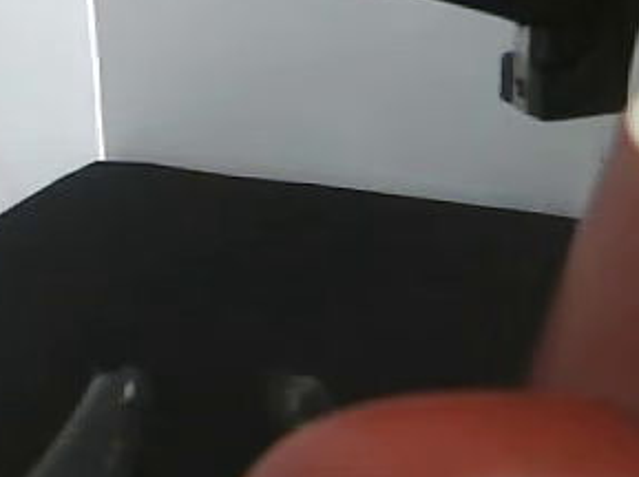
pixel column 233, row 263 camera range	23.6 inches
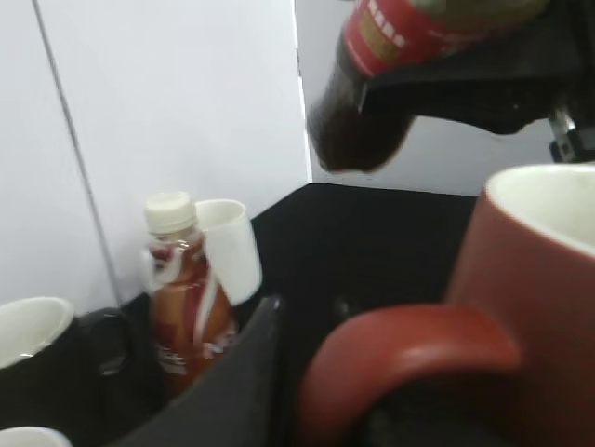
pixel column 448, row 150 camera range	26.5 inches
